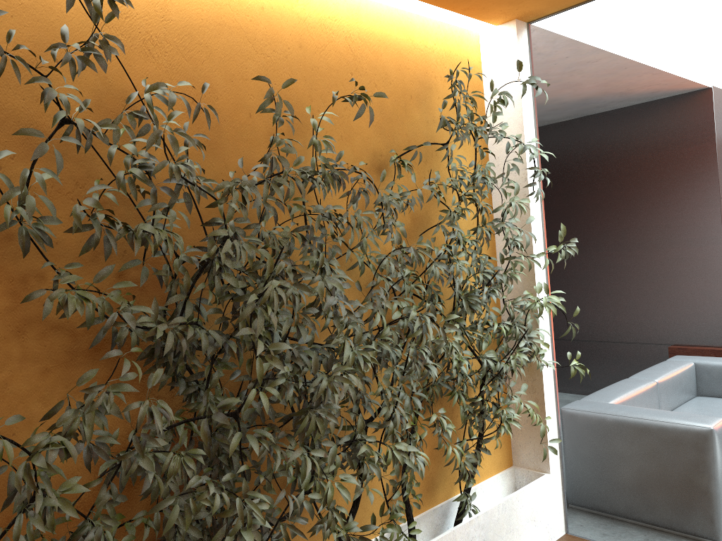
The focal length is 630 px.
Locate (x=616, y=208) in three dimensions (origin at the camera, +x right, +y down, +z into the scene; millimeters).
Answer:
(2624, -641, 6420)

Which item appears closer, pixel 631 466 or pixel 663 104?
pixel 631 466

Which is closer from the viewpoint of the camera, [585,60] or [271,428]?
[271,428]

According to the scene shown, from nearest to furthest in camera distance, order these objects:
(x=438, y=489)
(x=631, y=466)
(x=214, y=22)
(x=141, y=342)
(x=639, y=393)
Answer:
(x=141, y=342)
(x=214, y=22)
(x=438, y=489)
(x=631, y=466)
(x=639, y=393)

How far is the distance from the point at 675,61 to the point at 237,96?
415 cm

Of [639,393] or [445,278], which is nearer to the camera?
[445,278]

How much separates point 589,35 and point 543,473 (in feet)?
9.20

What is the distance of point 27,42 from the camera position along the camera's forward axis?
2.01 m

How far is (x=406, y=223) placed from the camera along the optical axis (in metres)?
3.21

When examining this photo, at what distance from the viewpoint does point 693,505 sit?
346cm

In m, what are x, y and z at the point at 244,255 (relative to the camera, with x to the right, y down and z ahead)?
(-0.40, -0.05, 2.15)

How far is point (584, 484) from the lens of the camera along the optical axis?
393cm

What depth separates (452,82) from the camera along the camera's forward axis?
10.4 ft

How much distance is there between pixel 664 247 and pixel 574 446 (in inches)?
118

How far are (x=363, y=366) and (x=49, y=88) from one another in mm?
1343

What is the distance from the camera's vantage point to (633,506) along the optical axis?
146 inches

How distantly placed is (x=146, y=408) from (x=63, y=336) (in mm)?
533

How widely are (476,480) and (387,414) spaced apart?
1.29 m

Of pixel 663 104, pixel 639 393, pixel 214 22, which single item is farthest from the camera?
pixel 663 104

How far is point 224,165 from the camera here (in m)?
2.49

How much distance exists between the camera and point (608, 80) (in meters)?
5.13

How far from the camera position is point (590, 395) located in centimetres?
424

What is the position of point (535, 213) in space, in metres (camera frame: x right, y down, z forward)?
(1.00, -0.33, 3.59)
